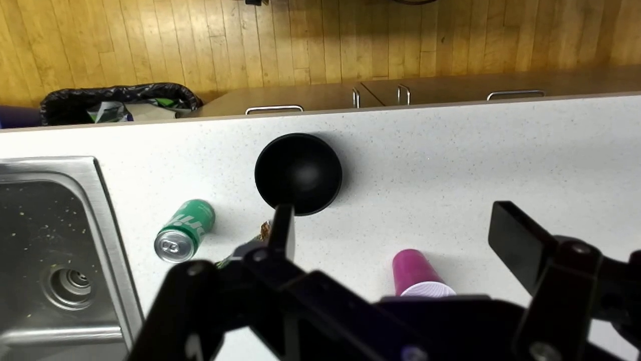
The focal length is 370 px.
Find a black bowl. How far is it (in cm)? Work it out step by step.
Location: (298, 173)
Endpoints: (256, 160), (340, 186)
Apparent size = √((340 - 256)² + (186 - 160)²) = 88 px
Real size ≈ 12.6 cm
Distance = focal length × real size / apparent size = 370 × 12.6 / 88 = 53.0 cm
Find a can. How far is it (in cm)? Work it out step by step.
Location: (188, 227)
Endpoints: (162, 259), (209, 204)
Apparent size = √((209 - 162)² + (259 - 204)²) = 72 px
Real size ≈ 10.8 cm
Distance = focal length × real size / apparent size = 370 × 10.8 / 72 = 55.5 cm
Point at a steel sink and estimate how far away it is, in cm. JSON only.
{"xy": [104, 227], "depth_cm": 59.8}
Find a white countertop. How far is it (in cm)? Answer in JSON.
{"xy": [450, 161], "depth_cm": 57.2}
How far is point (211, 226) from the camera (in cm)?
58.4
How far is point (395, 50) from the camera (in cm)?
132.5
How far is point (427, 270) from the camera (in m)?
0.56
